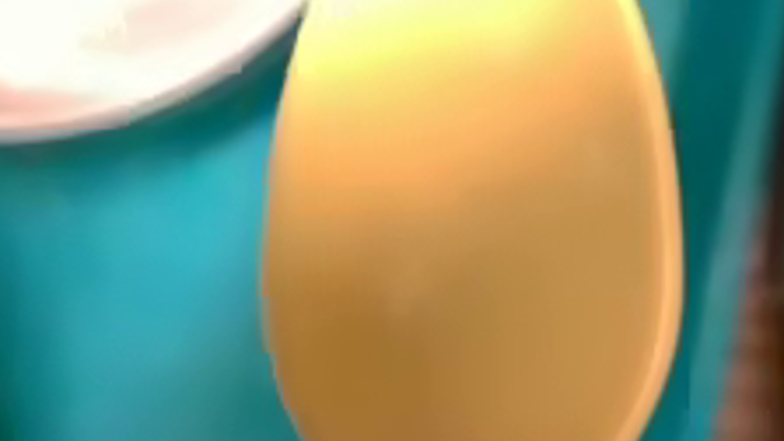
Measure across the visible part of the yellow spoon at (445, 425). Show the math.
Physical size: about 2.8 cm
Edges: (299, 425), (645, 425)
Size in the image = 645 - 299 = 346 px
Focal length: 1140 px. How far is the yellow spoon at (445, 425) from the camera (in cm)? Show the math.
Distance from the camera = focal length * physical size / size in the image = 1140 * 2.8 / 346 = 9.2 cm
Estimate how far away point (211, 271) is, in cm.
20.9
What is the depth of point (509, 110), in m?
0.09
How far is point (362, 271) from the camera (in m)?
0.09
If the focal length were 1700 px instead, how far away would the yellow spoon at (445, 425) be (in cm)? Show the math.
Distance from the camera = focal length * physical size / size in the image = 1700 * 2.8 / 346 = 13.8 cm
